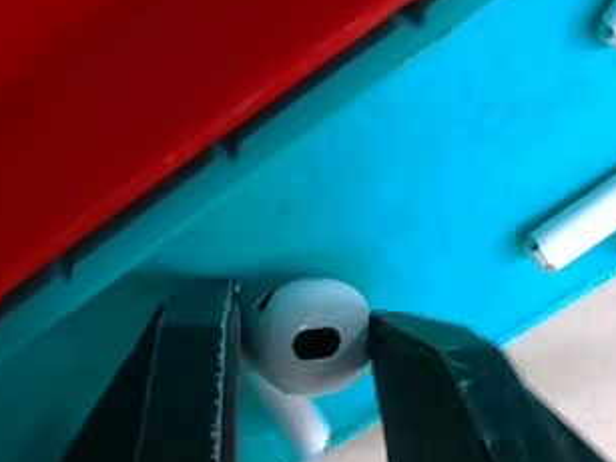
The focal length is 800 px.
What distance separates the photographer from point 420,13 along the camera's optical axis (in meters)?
0.077

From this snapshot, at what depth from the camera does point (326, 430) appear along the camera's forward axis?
0.386 ft

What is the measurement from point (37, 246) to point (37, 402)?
2.9cm

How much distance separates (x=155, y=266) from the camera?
0.093 metres

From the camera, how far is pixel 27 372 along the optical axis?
8.8 centimetres

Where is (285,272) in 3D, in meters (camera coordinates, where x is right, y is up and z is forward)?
(-0.003, -0.005, 0.099)

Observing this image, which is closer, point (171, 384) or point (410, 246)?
point (171, 384)

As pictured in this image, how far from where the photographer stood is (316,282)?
0.099m

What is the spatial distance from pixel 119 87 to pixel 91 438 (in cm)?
3.3

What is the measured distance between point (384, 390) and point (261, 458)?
3.3 cm

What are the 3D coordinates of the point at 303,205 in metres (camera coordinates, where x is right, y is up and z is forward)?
(-0.001, 0.003, 0.095)

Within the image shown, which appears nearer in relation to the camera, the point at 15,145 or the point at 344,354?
the point at 15,145

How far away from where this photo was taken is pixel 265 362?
0.098m

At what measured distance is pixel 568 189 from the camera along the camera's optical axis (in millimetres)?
106

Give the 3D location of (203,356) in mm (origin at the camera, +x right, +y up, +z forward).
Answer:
(-10, -12, 76)

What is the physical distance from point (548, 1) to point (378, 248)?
35 mm

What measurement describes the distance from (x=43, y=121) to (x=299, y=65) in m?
0.028

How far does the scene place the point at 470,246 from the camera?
10.8 cm

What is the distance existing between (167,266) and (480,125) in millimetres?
41

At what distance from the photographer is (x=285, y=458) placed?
4.71 inches

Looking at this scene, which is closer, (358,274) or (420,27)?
(420,27)
